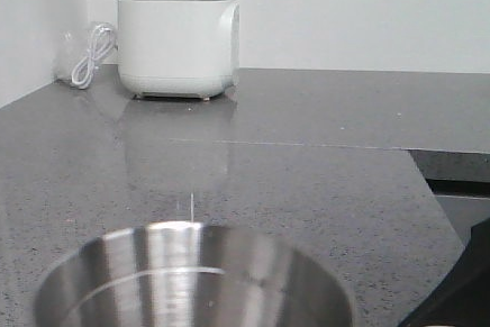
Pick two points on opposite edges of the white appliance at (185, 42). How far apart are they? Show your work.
Actual size ≈ 20.6 cm
Opposite edges: (118, 42), (237, 42)
Size in the image = 237 - 118 = 119 px
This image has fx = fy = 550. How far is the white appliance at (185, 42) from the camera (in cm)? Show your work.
Depth = focal length * actual size / size in the image = 550 * 20.6 / 119 = 95.2 cm
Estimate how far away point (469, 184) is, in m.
0.73
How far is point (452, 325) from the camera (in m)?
0.26
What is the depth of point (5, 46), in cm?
92.2
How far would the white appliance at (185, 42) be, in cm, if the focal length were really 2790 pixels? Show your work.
Depth = focal length * actual size / size in the image = 2790 * 20.6 / 119 = 483.0 cm
